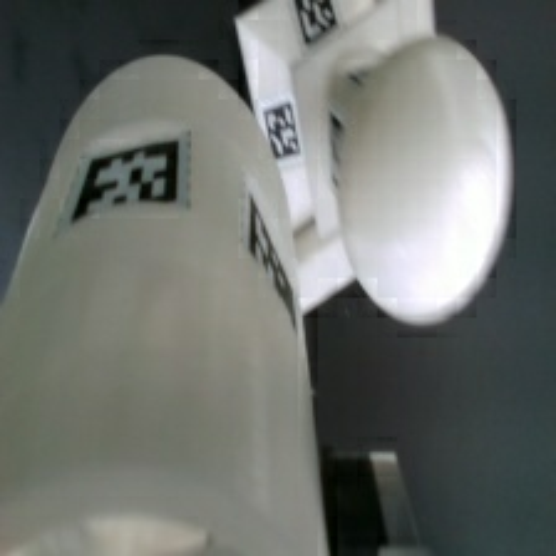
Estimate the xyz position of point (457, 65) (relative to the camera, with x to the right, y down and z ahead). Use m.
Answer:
(0.059, -0.039, 0.131)

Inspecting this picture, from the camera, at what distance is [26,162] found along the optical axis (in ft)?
0.76

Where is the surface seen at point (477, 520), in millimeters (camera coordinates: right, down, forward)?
(194, 137, 390)

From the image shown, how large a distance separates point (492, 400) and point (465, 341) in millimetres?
54

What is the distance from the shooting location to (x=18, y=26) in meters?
0.21

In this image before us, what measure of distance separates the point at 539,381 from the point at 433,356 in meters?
0.12

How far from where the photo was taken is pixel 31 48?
8.58 inches

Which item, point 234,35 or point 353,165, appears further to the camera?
point 234,35

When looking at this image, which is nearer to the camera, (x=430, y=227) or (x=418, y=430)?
(x=430, y=227)

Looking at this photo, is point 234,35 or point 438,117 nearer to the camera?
point 438,117

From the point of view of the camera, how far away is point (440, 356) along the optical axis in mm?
334

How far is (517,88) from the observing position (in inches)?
11.59

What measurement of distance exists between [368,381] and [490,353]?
4.51 inches

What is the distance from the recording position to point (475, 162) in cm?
13.0

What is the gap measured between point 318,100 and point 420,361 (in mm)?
190

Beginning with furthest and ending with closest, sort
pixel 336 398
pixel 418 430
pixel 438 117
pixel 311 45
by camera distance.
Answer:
pixel 418 430, pixel 336 398, pixel 311 45, pixel 438 117

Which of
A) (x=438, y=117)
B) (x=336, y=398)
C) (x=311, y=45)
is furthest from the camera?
(x=336, y=398)

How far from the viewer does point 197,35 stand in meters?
0.24

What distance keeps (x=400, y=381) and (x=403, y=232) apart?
21.3 centimetres

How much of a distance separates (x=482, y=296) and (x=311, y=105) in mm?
213

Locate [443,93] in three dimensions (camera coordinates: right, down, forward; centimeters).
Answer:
(5.3, -3.3, 12.9)

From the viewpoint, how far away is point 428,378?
0.34m

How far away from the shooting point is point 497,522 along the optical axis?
39.9cm
